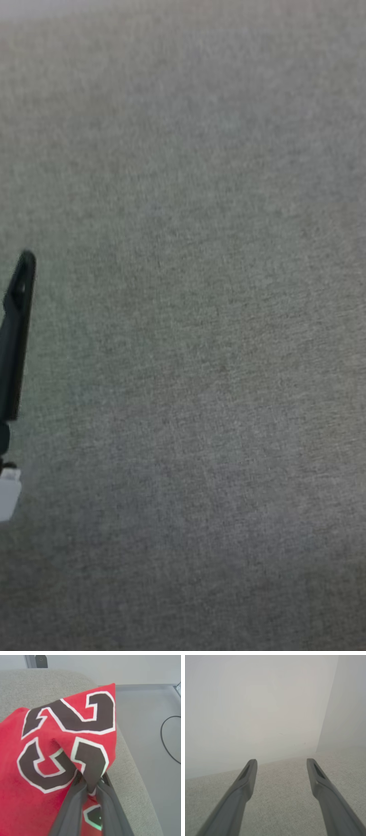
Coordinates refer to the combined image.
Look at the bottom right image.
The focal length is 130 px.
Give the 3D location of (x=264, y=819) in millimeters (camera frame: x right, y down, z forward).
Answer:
(-16, 107, 181)

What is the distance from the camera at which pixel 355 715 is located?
0.781 metres

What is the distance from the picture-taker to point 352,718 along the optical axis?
2.563 feet

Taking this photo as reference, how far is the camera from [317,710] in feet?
1.951

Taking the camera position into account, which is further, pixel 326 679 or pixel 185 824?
pixel 326 679

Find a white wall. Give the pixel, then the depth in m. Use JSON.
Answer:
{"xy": [223, 704], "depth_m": 0.394}

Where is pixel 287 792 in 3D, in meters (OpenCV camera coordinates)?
(0.023, 0.087, 0.233)

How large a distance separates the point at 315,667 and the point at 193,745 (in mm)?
543

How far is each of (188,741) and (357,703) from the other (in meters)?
0.903

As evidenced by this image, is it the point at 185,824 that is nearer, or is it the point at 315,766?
the point at 315,766

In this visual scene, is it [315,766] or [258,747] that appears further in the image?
[258,747]

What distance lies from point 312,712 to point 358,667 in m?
0.382

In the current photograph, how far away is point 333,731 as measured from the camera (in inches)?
28.91

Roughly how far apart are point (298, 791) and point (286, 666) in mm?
425

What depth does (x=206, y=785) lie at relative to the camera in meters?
0.254

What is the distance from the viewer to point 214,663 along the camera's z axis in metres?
0.337

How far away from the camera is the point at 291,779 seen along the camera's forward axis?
271 millimetres

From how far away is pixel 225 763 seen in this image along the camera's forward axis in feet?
1.567
